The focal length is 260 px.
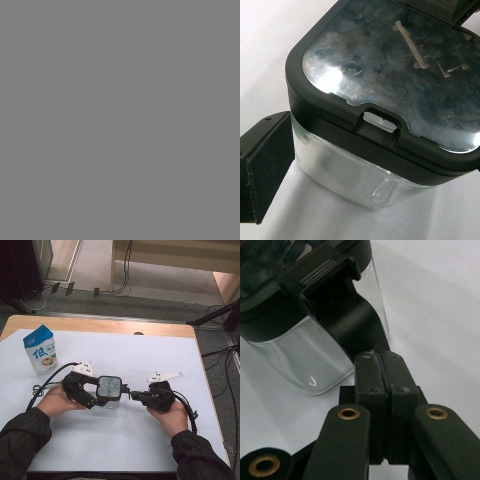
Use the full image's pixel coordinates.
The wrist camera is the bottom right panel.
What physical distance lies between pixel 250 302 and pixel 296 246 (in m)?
0.032

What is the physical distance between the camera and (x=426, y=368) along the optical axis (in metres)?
0.160

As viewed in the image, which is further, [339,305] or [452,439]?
[339,305]

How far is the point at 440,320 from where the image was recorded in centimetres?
17.4

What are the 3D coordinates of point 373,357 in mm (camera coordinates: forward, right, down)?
(95, 5, -1)

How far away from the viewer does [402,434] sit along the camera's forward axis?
0.078 metres

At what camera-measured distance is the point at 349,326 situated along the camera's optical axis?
0.323 ft

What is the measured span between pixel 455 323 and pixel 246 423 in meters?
0.151

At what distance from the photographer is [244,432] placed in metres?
0.167

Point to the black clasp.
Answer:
[351, 314]

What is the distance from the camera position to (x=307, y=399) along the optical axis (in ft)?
0.553

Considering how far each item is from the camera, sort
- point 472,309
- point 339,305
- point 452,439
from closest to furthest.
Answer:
point 452,439, point 339,305, point 472,309

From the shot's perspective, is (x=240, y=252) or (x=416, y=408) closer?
(x=416, y=408)

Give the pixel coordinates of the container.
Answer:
[299,358]

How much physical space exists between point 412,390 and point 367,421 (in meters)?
0.018

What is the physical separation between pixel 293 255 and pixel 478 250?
0.152 m

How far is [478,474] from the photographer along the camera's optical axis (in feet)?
0.166

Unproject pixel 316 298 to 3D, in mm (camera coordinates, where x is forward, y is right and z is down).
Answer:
(98, -16, -23)

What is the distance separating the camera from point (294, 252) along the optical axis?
10.7cm
